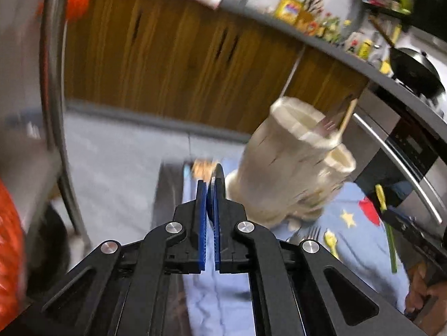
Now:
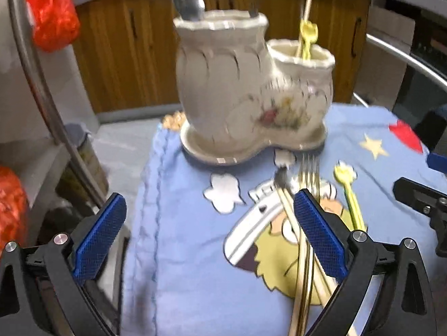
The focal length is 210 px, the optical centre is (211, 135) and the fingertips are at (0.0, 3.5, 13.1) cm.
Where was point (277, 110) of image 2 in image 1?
[310, 196]
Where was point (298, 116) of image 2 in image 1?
[319, 200]
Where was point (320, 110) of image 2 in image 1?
[333, 198]
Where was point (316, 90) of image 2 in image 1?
[339, 186]
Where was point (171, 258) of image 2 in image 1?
[232, 306]
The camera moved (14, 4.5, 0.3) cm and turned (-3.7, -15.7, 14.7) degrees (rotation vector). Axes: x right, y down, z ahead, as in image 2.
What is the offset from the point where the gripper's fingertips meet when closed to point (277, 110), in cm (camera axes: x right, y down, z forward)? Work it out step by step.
Match in image 1: (310, 196)
Lens distortion: too large to triangulate
Depth by eye ≈ 19.6 cm
Right of the camera ≈ 6.5 cm
Down from the camera ≈ -2.4 cm
Offset = (right, down, depth) - fingertips = (6.5, -2.4, 19.6) - (0.0, 3.5, 13.1) = (6.5, -5.9, 6.5) cm
Between the fingers? no
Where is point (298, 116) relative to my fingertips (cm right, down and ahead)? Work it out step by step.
Match in image 1: (319, 200)
Lens distortion: too large to triangulate
Depth by eye ≈ 19.9 cm
Right of the camera ≈ 8.8 cm
Down from the camera ≈ -1.9 cm
Offset = (right, down, depth) - fingertips = (8.8, -1.9, 19.9) - (0.0, 3.5, 13.1) = (8.8, -5.4, 6.8) cm
Between the fingers? no
